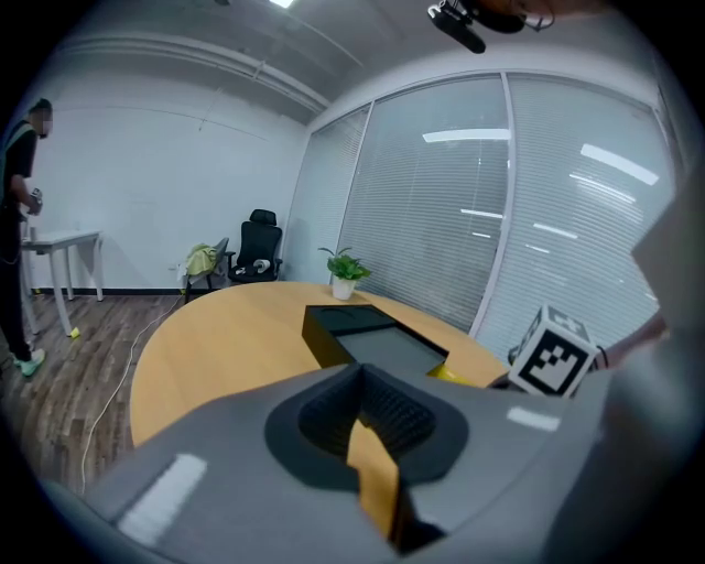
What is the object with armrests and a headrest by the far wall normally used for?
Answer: Sitting on
Depth to point (295, 192), please. Reply in plain English.
Answer: Its depth is about 1.927 metres.
Roughly how far is the potted plant seen at (345, 270) from point (274, 332) in the actual scene? Reply in plain English.
Answer: Around 0.411 metres.
How far does the camera sit from point (315, 292)? Reply in plain English.
Answer: About 0.721 metres.
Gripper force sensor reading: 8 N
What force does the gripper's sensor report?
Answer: 8 N
quick check: the potted plant seen at (345, 270) or point (437, 333) closer to cam? Reply in plain English.
Answer: Point (437, 333) is closest.
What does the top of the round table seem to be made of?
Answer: It seems to be made of wood or a wood-look laminate.
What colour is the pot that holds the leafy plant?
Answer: The pot is white.
